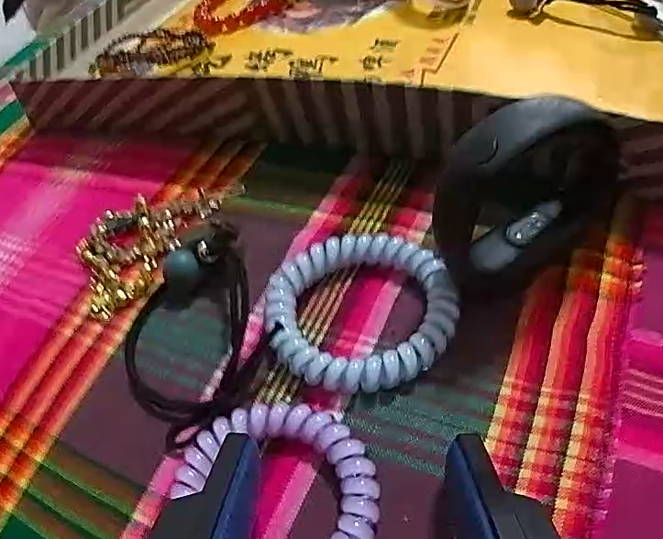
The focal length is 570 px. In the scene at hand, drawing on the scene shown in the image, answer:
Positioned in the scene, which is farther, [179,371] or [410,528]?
[179,371]

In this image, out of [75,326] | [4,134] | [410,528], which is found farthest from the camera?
[4,134]

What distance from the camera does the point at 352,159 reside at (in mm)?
210

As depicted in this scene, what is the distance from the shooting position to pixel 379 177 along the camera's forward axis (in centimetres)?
20.1

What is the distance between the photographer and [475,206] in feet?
0.43

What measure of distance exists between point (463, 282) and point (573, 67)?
0.14 m

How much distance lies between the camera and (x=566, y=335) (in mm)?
146

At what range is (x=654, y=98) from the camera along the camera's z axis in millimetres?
212

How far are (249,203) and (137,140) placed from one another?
8.0cm

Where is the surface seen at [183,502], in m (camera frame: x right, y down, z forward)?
(-0.027, 0.042, 0.094)

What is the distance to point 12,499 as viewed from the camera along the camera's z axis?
136 millimetres

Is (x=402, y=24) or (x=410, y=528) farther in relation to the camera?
(x=402, y=24)

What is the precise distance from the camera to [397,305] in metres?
0.16

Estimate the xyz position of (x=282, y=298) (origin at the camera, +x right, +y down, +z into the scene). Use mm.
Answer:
(-14, 8, 159)

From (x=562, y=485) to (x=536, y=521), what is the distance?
0.132 feet

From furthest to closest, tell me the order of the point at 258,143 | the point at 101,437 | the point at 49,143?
the point at 49,143
the point at 258,143
the point at 101,437

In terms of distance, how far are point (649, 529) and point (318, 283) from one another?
4.59 inches

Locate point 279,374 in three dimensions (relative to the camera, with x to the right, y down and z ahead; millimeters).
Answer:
(-14, 29, 153)

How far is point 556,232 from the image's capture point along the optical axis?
16.1cm

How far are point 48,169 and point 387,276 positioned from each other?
0.18 m

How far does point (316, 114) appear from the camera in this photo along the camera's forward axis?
0.653 feet

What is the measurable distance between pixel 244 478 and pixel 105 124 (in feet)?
0.66

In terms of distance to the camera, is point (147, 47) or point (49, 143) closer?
point (49, 143)
